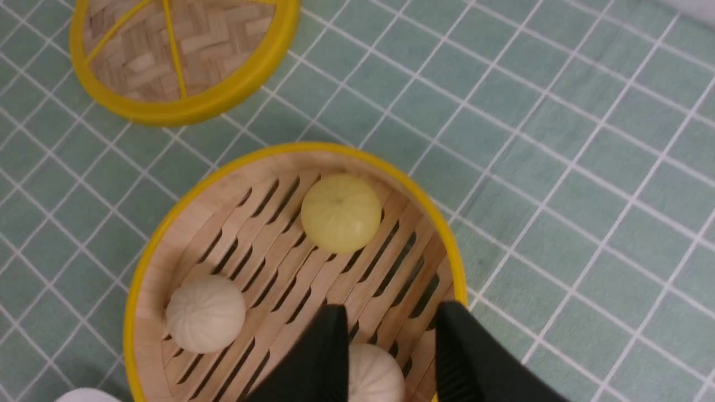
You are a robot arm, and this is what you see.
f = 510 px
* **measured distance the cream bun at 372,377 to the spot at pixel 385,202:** 12.2 centimeters
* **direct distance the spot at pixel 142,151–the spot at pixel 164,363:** 20.2 centimeters
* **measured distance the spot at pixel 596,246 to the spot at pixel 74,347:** 41.1 centimeters
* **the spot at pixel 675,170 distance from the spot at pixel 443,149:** 16.6 centimeters
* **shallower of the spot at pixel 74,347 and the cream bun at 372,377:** the cream bun at 372,377
